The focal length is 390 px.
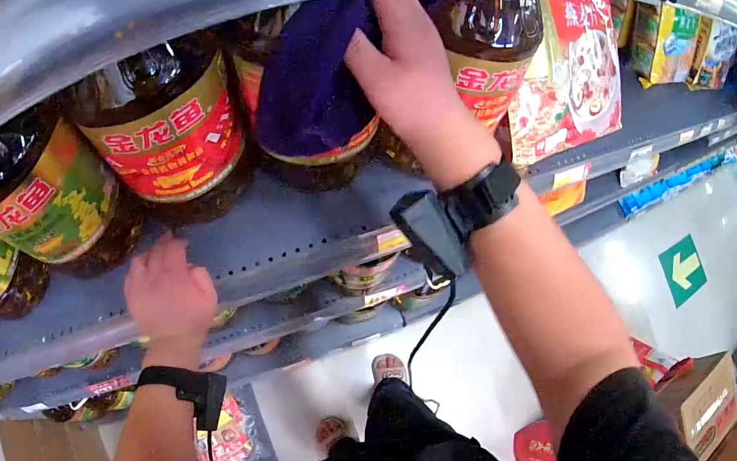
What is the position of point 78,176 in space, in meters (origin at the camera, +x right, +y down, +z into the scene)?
(-0.265, -0.059, 0.290)

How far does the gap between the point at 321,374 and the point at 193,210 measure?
38.30 inches

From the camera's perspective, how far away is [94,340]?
0.406 m

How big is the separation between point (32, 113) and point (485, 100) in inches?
16.30

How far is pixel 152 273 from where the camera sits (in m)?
0.382

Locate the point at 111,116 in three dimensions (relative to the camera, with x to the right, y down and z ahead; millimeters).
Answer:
(-201, -99, 259)

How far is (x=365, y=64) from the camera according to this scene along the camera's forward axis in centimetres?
23.7

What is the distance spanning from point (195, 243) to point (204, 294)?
8.1cm

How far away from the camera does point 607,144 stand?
620 millimetres

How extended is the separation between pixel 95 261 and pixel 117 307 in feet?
0.223

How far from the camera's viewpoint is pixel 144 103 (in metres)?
0.263

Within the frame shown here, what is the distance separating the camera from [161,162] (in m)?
0.313

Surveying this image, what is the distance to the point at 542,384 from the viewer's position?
0.278 metres

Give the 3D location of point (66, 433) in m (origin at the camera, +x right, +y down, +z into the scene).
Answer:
(-1.019, 0.688, 0.913)

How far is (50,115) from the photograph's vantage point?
0.239 m

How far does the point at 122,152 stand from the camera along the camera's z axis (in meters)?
0.281
